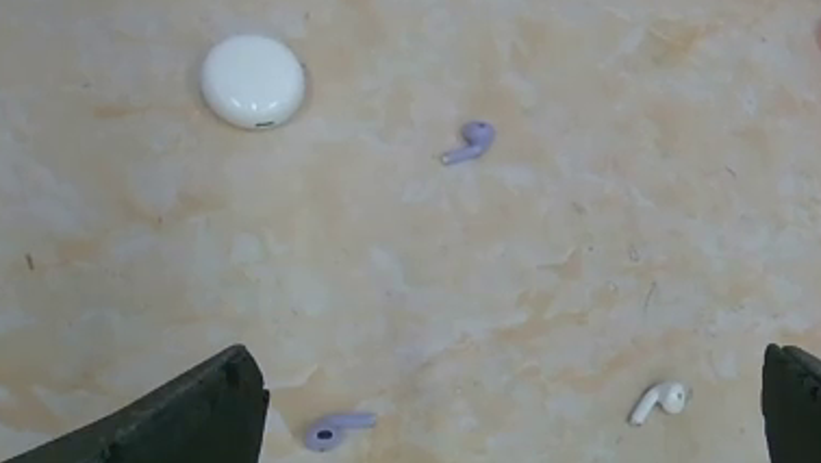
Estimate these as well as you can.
1. If the left and right halves of the photo were swapped, would the white charging case at (253, 74) end up in the right half?
yes
2. If you had to point to where the white charging case at (253, 74) is, would you point left or right of centre?
left
